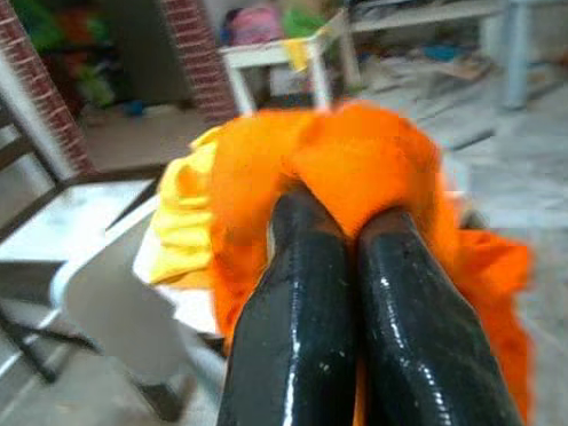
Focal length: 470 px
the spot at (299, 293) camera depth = 0.061 m
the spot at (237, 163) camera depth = 0.117 m
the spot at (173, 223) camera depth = 0.468 m
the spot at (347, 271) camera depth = 0.068 m
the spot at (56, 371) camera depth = 1.231 m
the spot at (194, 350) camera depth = 0.427 m
